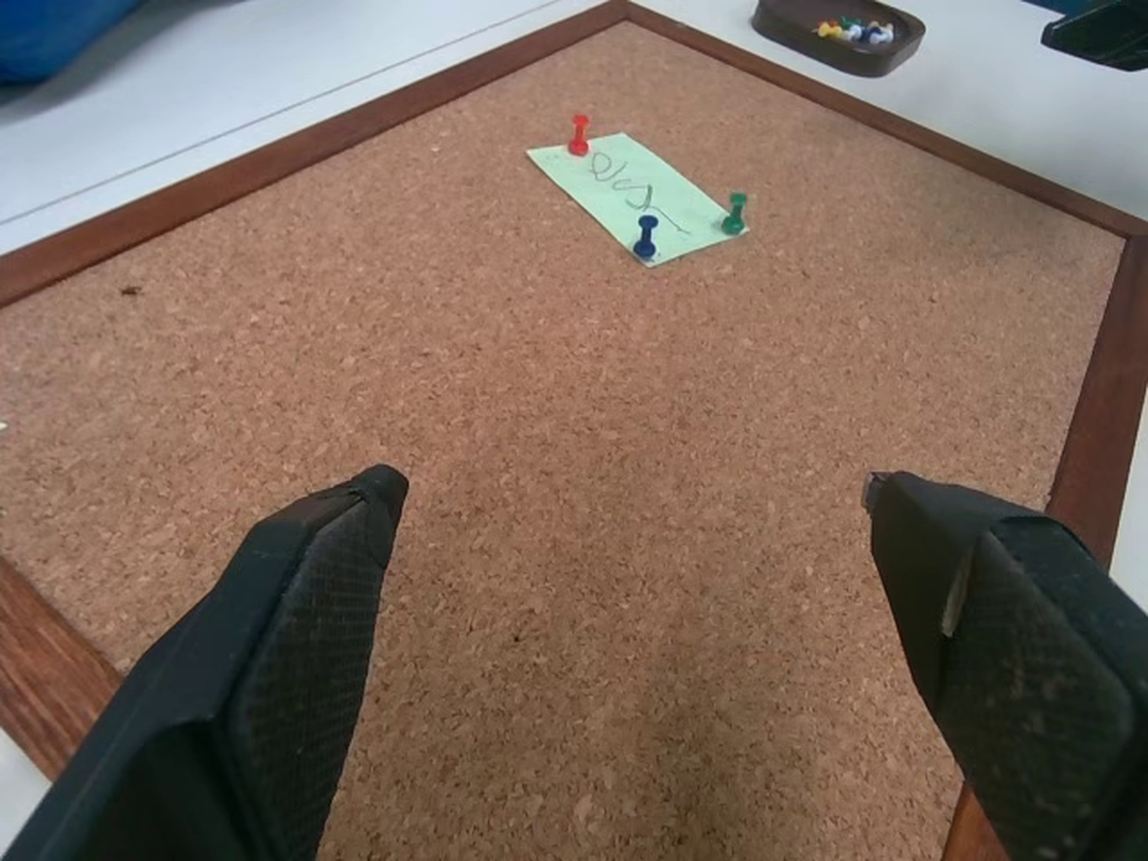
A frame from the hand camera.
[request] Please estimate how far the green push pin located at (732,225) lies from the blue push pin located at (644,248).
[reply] approx 42 mm
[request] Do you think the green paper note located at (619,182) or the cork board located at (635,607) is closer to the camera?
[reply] The closer one is the cork board.
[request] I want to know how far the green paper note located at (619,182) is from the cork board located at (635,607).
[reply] Best guess: 176 mm.
